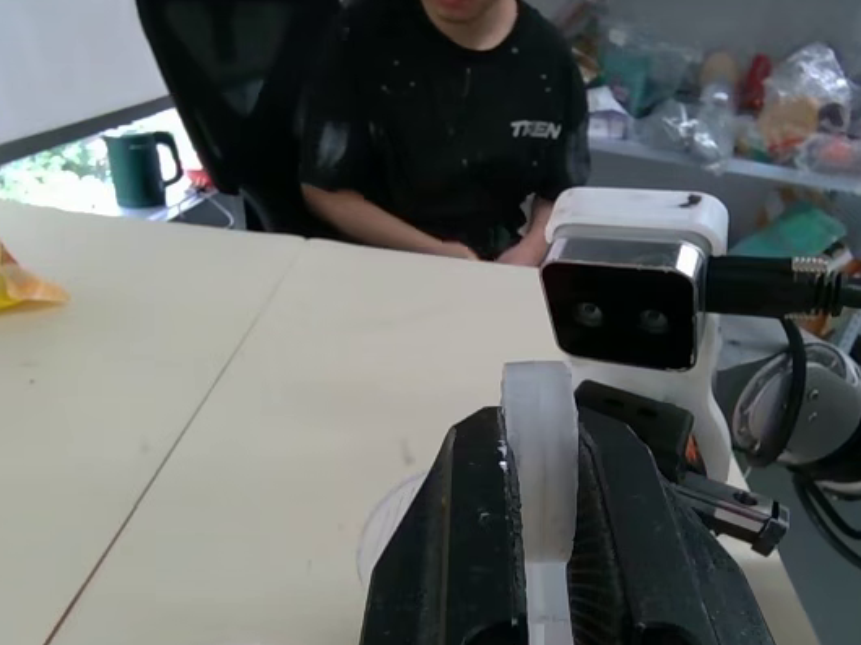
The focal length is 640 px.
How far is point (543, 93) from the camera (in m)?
0.969
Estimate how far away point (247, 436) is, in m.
0.420
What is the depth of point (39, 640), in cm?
29.0
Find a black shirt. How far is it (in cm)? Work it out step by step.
Position in the image: (437, 119)
Edge pixels: (322, 53), (589, 165)
Apparent size = sqrt((589 - 322)^2 + (165 - 53)^2) = 290 px
Real size ≈ 44.8 cm
Depth = focal length * real size / apparent size = 640 * 44.8 / 290 = 98.9 cm
